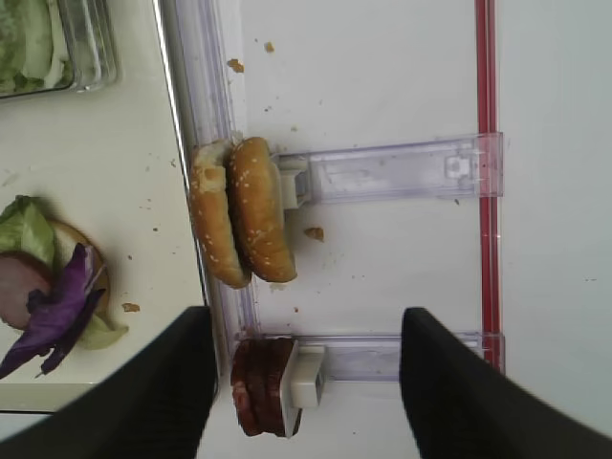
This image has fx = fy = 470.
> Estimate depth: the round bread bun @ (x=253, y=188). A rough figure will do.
23 centimetres
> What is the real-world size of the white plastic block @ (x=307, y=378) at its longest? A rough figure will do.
4 centimetres
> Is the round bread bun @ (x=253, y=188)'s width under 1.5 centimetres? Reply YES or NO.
NO
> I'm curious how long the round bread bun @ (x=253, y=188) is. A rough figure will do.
8 centimetres
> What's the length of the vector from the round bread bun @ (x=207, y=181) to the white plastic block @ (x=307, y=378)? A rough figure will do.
14 centimetres
